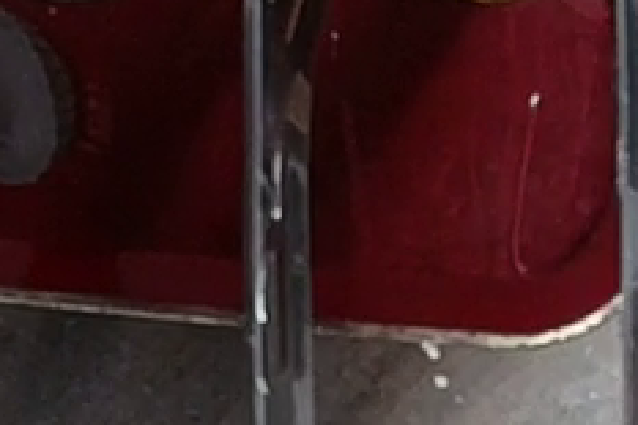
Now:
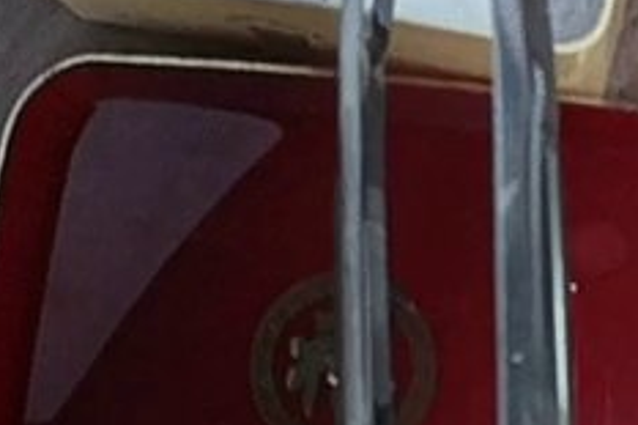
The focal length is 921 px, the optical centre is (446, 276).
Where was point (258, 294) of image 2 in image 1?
out of view
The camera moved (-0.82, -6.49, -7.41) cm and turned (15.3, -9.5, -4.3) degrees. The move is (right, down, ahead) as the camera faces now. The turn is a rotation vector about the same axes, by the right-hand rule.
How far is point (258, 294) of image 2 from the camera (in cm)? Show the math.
Match in image 1: out of view, so can't triangulate
Depth by eye ≈ 27.0 cm
